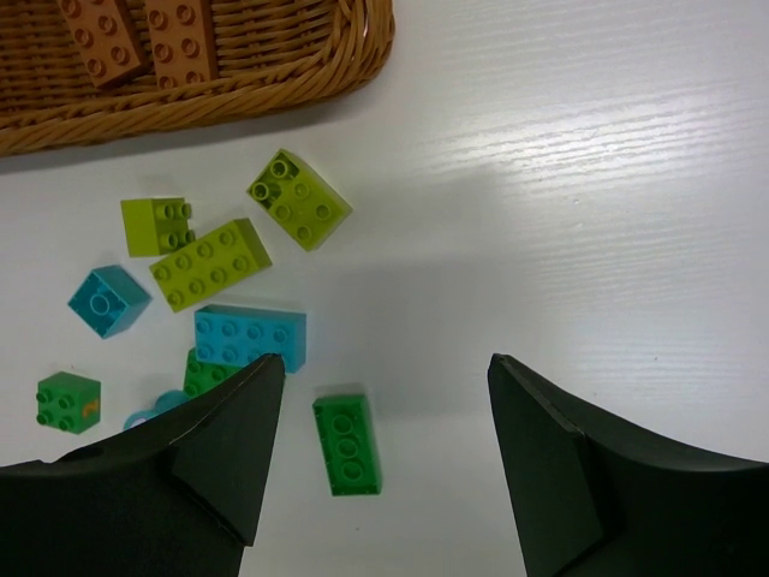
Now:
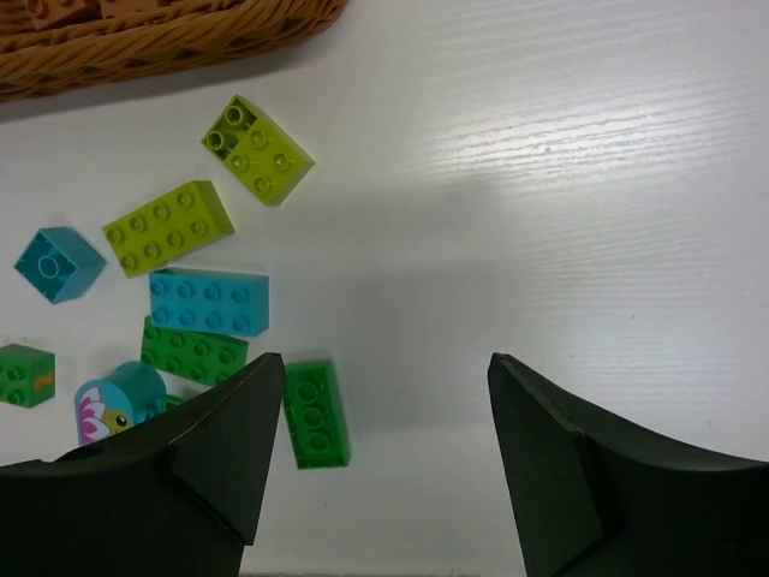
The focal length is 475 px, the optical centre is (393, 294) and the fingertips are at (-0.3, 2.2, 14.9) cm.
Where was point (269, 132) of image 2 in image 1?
[312, 184]
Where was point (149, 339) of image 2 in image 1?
[193, 372]
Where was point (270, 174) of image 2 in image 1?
[312, 223]
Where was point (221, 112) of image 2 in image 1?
[266, 164]
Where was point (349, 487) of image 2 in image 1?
[380, 512]
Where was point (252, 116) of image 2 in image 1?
[296, 168]
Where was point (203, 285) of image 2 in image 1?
[246, 324]
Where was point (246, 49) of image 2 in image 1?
[291, 106]
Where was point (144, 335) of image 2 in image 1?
[188, 369]
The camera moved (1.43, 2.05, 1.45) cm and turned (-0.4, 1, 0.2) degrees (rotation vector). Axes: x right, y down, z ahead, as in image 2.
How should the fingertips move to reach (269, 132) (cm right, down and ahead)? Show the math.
Match in image 1: (312, 184)
Lens distortion: small
With the camera's turn undone = (312, 184) rotated by (0.4, -1, -0.2) degrees = (303, 180)
Disparity in y = 180 − 132 = 48 px
Pixels from centre = 180 − 294 = -114 px
Depth = (focal length × move down − pixels from centre × move ahead) / disparity = (475 × 2.05 − (-114) × 1.45) / 48 = (973.75 − (-165.3)) / 48 = 1139.05 / 48 = 23.7 cm
Right of the camera = (x − centre x) × depth / focal length = (269 − 393) × 23.7 / 475 = -6.2 cm
Down from the camera = (y − centre y) × depth / focal length = (132 − 294) × 23.7 / 475 = -8.1 cm
Offset = (right, down, depth) − fingertips = (-6.2, -8.1, 23.7) − (-0.3, 2.2, 14.9) = (-5.9, -10.3, 8.8) cm
Between the fingers? no
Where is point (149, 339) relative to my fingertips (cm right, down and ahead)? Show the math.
Match in image 1: (193, 372)
Lens distortion: small
With the camera's turn undone = (193, 372) rotated by (0.4, -1, -0.2) degrees = (184, 370)
Disparity in x = 184 − 149 = 35 px
Pixels from centre = 184 − 393 = -209 px
Depth = (focal length × move right − pixels from centre × move ahead) / disparity = (475 × 1.43 − (-209) × 1.45) / 35 = (679.25 − (-303.05)) / 35 = 982.3 / 35 = 28.1 cm
Right of the camera ≈ -14.6 cm
Down from the camera ≈ 2.7 cm
Offset = (right, down, depth) − fingertips = (-14.6, 2.7, 28.1) − (-0.3, 2.2, 14.9) = (-14.3, 0.5, 13.2) cm
Between the fingers? no
